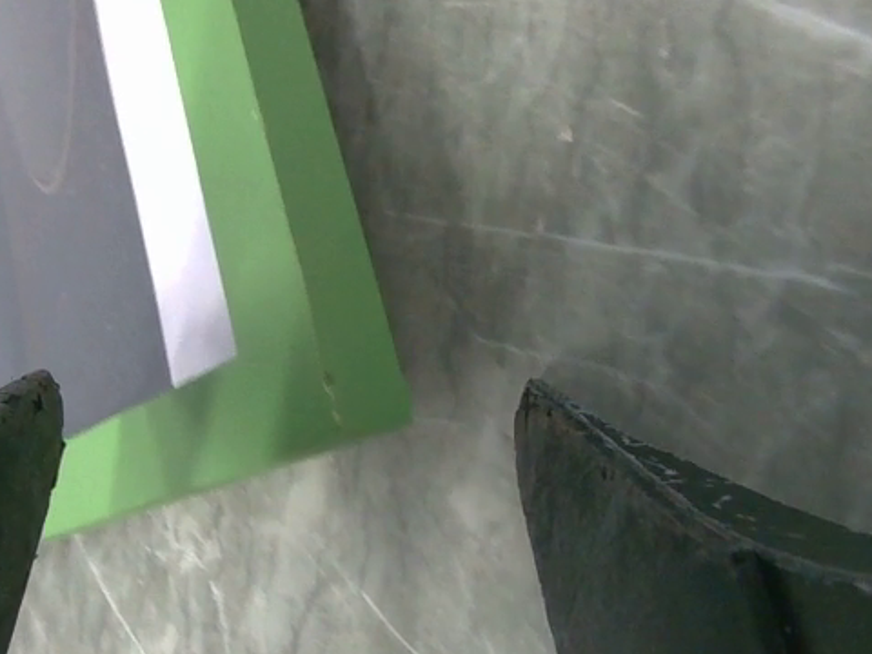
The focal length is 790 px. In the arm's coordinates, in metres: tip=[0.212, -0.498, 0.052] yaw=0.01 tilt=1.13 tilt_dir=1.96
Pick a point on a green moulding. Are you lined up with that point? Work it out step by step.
Green moulding: at (307, 393)
Spot straight below the gripper: (287, 391)
Error right in the picture ~ 0.012 m
Error up in the picture ~ 0.000 m
Picture right, in the arm's axes = (cos(yaw), sin(yaw)) = (cos(0.01), sin(0.01)) = (1.000, 0.010)
Picture up, in the arm's axes = (-sin(yaw), cos(yaw)) = (-0.010, 1.000)
Move = error right * picture right + error up * picture up = 0.012 * (1.000, 0.010) + 0.000 * (-0.010, 1.000) = (0.012, 0.000) m
Target = tip + move = (0.212, -0.498) + (0.012, 0.000) = (0.224, -0.498) m
Length of the move = sqrt(0.012**2 + 0.000**2) = 0.012 m
Lined up (within 0.02 m)? 0.012 < 0.02, so yes
